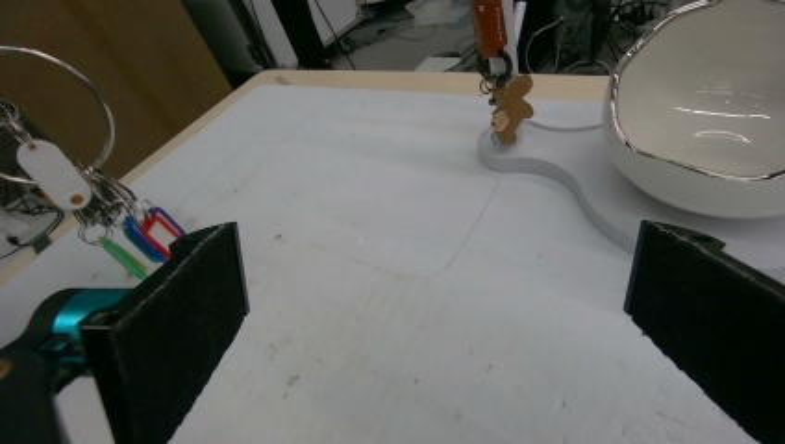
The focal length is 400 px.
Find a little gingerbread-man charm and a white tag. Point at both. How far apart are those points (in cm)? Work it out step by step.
Little gingerbread-man charm: pixel (508, 104), depth ≈ 30.9 cm
White tag: pixel (54, 174), depth ≈ 25.4 cm
Gap in the image plane ≈ 31.0 cm
Depth gap = 30.9 - 25.4 = 5.5 cm
Straight-line distance = √(gap in the image plane² + depth gap²) = √(31.0² + 5.5²) = 31.5 cm
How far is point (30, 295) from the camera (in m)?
0.422
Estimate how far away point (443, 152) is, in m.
0.388
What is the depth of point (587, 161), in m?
0.306
